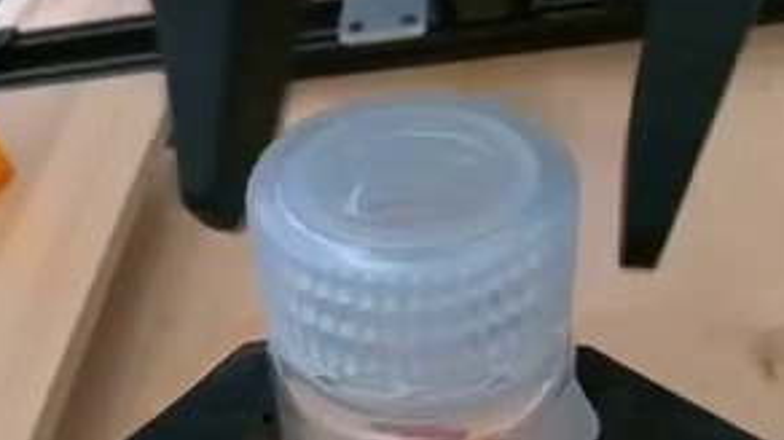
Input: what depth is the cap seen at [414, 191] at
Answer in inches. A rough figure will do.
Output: approximately 3 inches
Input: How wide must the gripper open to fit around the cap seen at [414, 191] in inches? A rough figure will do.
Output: approximately 1 inch
